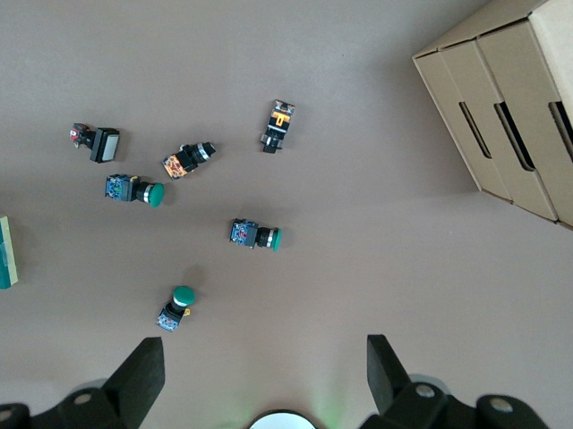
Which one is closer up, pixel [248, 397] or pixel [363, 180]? It's pixel [363, 180].
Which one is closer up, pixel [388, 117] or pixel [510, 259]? It's pixel [388, 117].
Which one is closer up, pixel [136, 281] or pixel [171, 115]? It's pixel [171, 115].
